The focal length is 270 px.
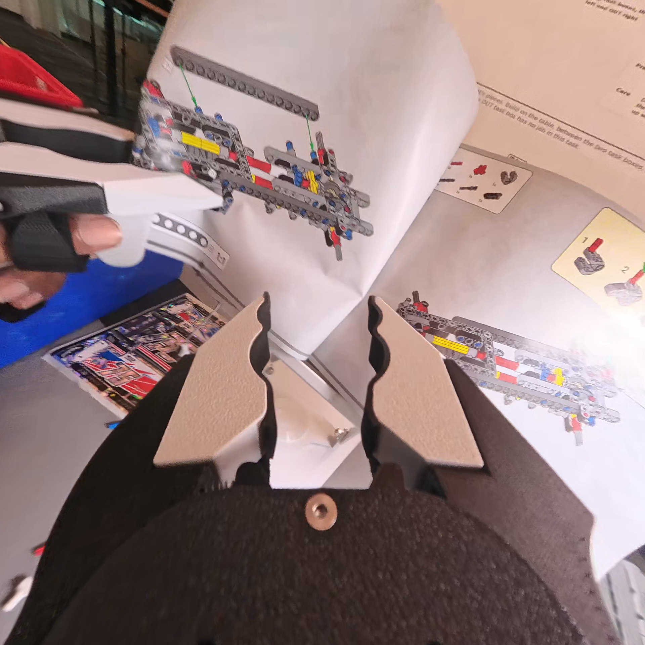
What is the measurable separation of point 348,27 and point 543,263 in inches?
6.28

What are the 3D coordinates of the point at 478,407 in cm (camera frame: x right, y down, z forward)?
(4.3, 2.3, 7.5)

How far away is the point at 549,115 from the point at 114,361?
45.8 cm

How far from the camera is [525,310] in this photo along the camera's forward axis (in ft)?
0.53

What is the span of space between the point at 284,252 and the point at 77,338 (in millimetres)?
313

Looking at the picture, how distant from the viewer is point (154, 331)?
0.38 m

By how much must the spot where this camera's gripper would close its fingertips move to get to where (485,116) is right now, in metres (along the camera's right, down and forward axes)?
(0.111, -0.126, 0.031)

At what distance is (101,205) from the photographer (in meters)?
0.13

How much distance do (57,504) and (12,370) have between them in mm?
152

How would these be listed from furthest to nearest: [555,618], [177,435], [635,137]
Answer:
[635,137], [177,435], [555,618]

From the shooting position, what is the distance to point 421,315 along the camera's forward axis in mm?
181

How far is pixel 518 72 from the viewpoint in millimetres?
176

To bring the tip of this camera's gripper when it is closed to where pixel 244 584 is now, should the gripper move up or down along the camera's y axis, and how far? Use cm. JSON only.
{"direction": "down", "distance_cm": 5.4}

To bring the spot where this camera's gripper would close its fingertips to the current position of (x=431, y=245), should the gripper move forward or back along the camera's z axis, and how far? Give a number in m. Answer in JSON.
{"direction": "forward", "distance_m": 0.031}

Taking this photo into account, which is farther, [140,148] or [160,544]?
[140,148]

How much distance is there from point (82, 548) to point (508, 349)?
19.3cm

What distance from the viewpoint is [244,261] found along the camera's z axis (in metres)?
0.20

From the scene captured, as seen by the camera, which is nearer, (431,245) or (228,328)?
(228,328)

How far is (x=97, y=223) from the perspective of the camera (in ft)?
0.47

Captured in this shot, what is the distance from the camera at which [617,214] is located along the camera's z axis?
0.510 ft

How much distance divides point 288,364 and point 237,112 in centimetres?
16.2

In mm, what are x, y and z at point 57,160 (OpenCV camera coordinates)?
(-121, -74, 123)

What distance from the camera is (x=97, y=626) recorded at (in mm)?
38

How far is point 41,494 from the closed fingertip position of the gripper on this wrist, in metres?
0.29

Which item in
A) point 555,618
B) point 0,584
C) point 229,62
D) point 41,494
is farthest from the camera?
point 41,494

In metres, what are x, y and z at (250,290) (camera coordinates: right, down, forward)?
(-0.054, -0.024, 0.203)
